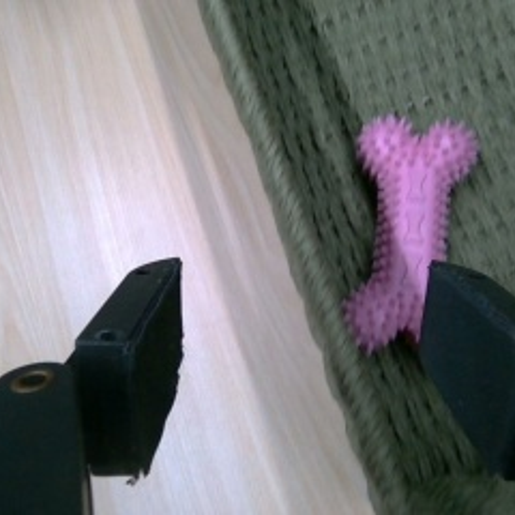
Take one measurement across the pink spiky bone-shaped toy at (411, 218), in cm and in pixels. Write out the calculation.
Physical size ~ 9.4 cm
Edge pixels: (401, 330), (419, 135)
Size in the image = sqrt((419 - 401)**2 + (330 - 135)**2) = 196 px
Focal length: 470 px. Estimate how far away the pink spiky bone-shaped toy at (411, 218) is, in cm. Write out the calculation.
Depth = focal length * physical size / size in the image = 470 * 9.4 / 196 = 22.5 cm
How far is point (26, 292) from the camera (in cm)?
27.6
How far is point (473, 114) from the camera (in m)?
0.252
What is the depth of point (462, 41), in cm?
26.2
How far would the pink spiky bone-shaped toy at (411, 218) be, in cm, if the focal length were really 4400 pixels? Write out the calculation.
Depth = focal length * physical size / size in the image = 4400 * 9.4 / 196 = 211.0 cm
